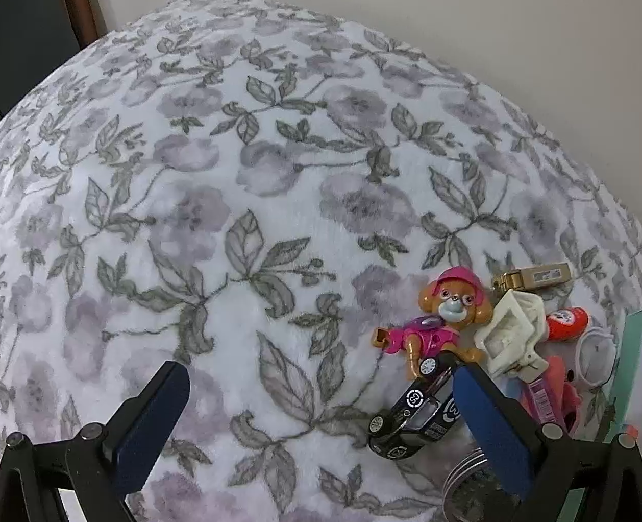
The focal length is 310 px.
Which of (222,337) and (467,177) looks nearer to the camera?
(222,337)

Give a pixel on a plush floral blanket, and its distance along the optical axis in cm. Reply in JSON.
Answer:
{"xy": [229, 210], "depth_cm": 22.0}

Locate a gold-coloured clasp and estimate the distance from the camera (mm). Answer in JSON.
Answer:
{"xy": [533, 277], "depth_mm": 199}

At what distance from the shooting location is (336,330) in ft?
0.634

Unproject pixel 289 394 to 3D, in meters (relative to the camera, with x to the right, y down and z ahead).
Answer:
(-0.019, 0.079, 0.175)

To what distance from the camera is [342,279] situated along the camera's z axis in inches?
8.15

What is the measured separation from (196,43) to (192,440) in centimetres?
44.5

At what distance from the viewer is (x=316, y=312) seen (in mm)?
197

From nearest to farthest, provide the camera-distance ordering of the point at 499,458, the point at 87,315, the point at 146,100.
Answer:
the point at 499,458, the point at 87,315, the point at 146,100

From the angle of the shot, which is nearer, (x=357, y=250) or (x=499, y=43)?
(x=357, y=250)

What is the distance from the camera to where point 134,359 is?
173 mm

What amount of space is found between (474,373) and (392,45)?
41.7cm

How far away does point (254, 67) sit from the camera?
299 millimetres

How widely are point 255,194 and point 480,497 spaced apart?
0.830 feet

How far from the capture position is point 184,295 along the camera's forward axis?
19.3cm

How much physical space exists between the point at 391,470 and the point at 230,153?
26.2 cm

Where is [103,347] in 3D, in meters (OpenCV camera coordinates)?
(-0.150, 0.057, 0.172)

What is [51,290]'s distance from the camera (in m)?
0.182

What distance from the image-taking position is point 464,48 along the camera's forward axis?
32.8cm
